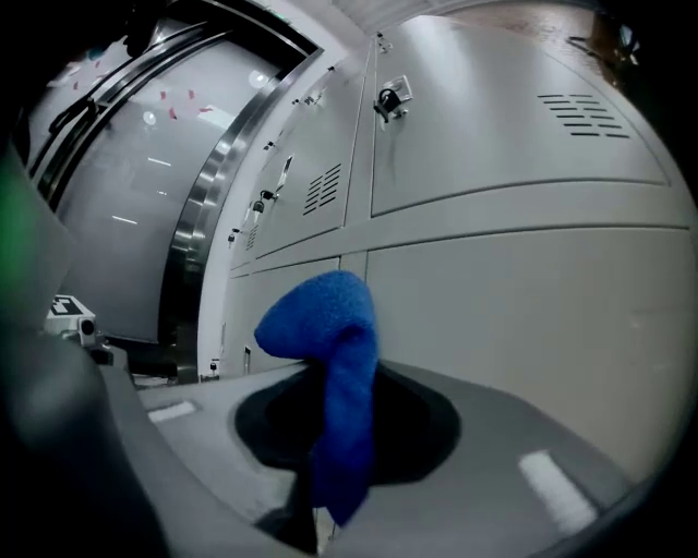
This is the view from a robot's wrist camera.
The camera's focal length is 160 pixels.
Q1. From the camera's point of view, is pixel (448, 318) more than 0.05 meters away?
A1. Yes.

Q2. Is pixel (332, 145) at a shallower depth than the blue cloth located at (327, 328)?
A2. No.

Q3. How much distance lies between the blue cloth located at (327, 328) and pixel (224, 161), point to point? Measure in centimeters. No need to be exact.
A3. Approx. 86 centimeters.

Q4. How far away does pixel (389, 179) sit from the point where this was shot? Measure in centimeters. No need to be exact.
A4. Approx. 14 centimeters.

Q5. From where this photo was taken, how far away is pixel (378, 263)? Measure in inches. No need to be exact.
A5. Approx. 5 inches.

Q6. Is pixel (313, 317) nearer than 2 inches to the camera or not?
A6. No.

